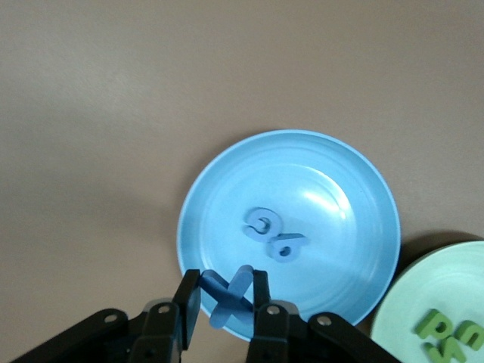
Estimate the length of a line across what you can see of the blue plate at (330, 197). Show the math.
Physical span ≈ 19.0 cm
Edges: (196, 180), (397, 259)
Apparent span = sqrt((397 - 196)^2 + (259 - 180)^2) = 216 px
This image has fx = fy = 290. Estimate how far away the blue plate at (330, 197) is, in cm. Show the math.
Distance = focal length * physical span / apparent span = 290 * 19.0 / 216 = 25.5 cm
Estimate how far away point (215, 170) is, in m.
0.255
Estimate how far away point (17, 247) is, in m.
0.279
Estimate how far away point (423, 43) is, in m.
0.269
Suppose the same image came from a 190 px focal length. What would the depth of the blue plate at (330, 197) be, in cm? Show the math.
Distance = focal length * physical span / apparent span = 190 * 19.0 / 216 = 16.7 cm
